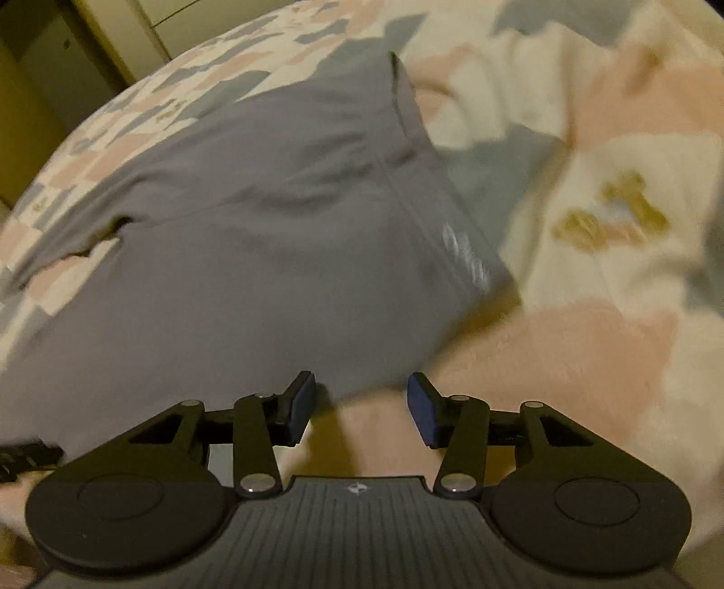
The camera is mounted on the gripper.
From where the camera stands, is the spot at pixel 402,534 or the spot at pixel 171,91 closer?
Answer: The spot at pixel 402,534.
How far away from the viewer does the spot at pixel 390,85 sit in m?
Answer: ~0.266 meters.
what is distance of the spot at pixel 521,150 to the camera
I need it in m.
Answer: ~0.176 meters.
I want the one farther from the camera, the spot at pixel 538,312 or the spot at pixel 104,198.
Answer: The spot at pixel 104,198.
